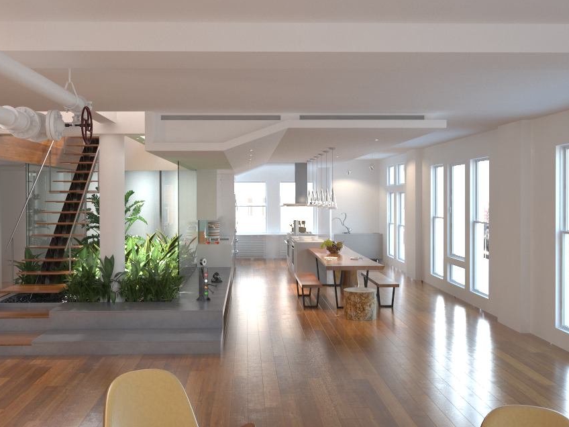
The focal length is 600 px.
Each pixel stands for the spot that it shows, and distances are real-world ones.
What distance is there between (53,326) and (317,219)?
10.4 meters

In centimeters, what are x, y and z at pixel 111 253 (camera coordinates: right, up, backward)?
(-227, -52, -775)

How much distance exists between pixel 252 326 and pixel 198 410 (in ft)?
10.3

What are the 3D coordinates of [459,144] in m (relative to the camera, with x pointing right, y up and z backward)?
(2.96, 1.17, -10.19)

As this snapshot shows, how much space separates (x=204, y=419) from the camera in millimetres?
4688

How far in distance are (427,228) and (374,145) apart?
3446 mm

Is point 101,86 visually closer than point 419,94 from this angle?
Yes

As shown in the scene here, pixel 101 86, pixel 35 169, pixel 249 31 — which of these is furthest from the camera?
pixel 35 169

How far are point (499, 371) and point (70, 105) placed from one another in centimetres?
474

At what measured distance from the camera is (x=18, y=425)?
178 inches

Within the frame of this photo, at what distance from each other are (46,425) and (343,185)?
12.4 metres

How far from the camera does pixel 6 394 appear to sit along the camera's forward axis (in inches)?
206

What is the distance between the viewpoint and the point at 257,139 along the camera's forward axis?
6.78 m

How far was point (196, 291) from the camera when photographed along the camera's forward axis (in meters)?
8.65

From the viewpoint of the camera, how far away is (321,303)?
9780 mm

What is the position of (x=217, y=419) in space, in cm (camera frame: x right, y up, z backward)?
(-53, -162, -470)

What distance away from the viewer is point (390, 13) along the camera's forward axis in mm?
3388

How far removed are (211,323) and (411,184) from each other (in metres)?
6.78

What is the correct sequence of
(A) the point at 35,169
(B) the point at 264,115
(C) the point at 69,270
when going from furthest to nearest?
(A) the point at 35,169, (C) the point at 69,270, (B) the point at 264,115

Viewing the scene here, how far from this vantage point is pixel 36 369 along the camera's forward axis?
5.99 metres

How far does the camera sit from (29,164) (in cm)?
920

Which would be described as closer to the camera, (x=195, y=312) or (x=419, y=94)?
(x=419, y=94)

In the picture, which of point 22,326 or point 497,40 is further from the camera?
point 22,326
